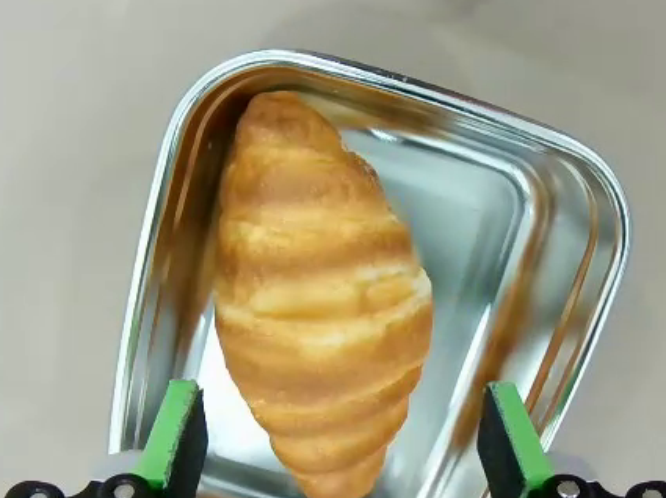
How long do you think the bread is? A rough figure will do.
Answer: The physical length of the bread comes to roughly 11 centimetres.
How far away does the steel airtight container sit from the point where this was shot? A rough figure will do.
Answer: The camera sees the steel airtight container at a depth of 19 centimetres.
open gripper how much for the bread? A rough figure will do.
Answer: The bread measures 7 centimetres across.
what depth is the bread at
A rough figure will do.
Answer: The z-distance from the camera to the bread is 16 centimetres.
